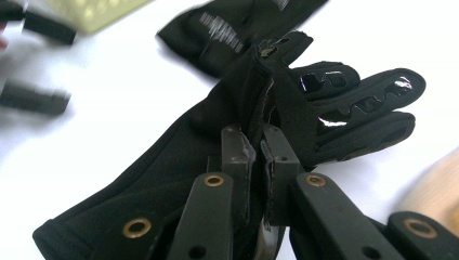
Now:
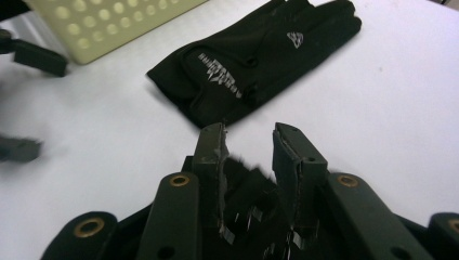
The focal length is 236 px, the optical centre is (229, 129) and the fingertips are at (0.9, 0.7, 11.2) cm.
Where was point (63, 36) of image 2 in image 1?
[71, 7]
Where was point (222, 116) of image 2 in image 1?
[228, 64]
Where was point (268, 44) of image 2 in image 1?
[258, 6]
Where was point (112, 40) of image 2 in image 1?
[111, 12]
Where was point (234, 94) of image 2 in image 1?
[233, 50]
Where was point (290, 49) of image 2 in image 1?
[277, 10]
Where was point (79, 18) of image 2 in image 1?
out of view
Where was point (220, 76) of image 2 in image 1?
[220, 35]
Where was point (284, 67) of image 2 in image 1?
[274, 24]
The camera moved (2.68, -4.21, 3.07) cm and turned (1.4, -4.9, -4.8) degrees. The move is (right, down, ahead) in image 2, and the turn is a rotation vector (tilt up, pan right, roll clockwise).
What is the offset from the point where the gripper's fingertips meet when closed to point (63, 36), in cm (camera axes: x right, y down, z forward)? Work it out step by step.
Same point in image 1: (71, 7)
Lens distortion: small
With the camera's turn undone = (71, 7) rotated by (-1.4, 4.9, 4.8) degrees = (110, 9)
Parallax in x = 110 − 63 = 47 px
Pixels from centre = 110 − 229 = -119 px
Depth = (focal length × move right − pixels from centre × move ahead) ÷ parallax = (236 × 2.68 − (-119) × 3.07) ÷ 47 = (632.48 − (-365.33)) ÷ 47 = 997.81 ÷ 47 = 21.2 cm
Right of the camera ≈ -15.1 cm
Down from the camera ≈ -8.5 cm
Offset = (right, down, depth) − fingertips = (-15.1, -8.5, 21.2) − (0.9, 0.7, 11.2) = (-16.0, -9.2, 10.0) cm
Between the fingers? no
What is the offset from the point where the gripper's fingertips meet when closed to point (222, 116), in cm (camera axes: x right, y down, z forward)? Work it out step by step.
Same point in image 1: (228, 64)
Lens distortion: small
With the camera's turn undone = (228, 64) rotated by (-1.4, 4.9, 4.8) degrees = (253, 71)
Parallax in y = 71 − 116 = -45 px
Pixels from centre = 71 − 129 = -58 px
Depth = (focal length × move down − pixels from centre × move ahead) ÷ parallax = (236 × (-4.21) − (-58) × 3.07) ÷ (-45) = (-993.56 − (-178.06)) ÷ (-45) = -815.5 ÷ (-45) = 18.1 cm
Right of the camera = (x − centre x) × depth ÷ focal length = (222 − 229) × 18.1 ÷ 236 = -0.5 cm
Down from the camera = (y − centre y) × depth ÷ focal length = (116 − 129) × 18.1 ÷ 236 = -1.0 cm
Offset = (right, down, depth) − fingertips = (-0.5, -1.0, 18.1) − (0.9, 0.7, 11.2) = (-1.4, -1.7, 6.9) cm
Between the fingers? no
